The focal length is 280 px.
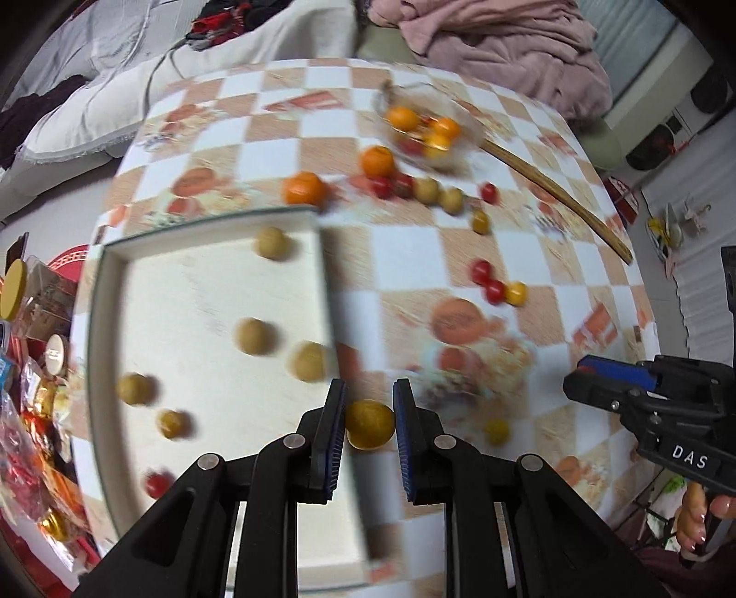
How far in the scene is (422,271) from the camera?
0.242 meters

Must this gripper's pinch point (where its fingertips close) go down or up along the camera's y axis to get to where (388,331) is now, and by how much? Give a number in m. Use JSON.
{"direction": "up", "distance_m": 0.021}

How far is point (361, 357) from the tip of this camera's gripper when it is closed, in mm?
83

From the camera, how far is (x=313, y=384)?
7.83 inches

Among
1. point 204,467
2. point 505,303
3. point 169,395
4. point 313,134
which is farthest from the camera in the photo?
point 313,134

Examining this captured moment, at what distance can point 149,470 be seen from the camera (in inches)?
6.01

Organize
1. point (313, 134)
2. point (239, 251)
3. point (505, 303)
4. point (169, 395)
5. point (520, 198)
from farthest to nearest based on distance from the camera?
point (520, 198) → point (313, 134) → point (505, 303) → point (239, 251) → point (169, 395)

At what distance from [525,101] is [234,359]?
25.00 inches

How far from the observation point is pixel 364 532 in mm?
173

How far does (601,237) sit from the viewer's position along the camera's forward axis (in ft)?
1.003

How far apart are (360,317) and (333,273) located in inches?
1.67

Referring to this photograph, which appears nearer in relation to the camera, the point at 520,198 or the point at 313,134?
the point at 313,134

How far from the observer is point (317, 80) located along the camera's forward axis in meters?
0.304

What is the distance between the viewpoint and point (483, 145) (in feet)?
0.996

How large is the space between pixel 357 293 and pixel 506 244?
16.7 centimetres

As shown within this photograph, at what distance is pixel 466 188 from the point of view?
0.920 feet

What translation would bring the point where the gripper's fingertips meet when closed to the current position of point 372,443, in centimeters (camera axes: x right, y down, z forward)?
(0.1, 1.9, -2.1)

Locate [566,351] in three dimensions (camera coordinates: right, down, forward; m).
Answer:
(0.206, 0.039, 0.244)

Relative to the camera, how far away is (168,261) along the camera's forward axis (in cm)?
20.5

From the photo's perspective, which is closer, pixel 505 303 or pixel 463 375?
pixel 463 375

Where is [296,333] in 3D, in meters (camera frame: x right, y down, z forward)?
(-0.055, 0.014, 0.207)

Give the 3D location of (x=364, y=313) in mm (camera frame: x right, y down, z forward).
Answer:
(-5, 0, 223)

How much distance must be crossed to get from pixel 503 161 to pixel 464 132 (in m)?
0.075

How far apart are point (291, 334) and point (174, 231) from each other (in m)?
0.135

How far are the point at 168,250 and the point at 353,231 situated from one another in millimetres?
173

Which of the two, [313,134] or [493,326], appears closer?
[493,326]

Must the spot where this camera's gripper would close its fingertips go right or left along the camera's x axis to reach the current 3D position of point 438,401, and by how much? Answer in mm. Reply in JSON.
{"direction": "right", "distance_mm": 54}
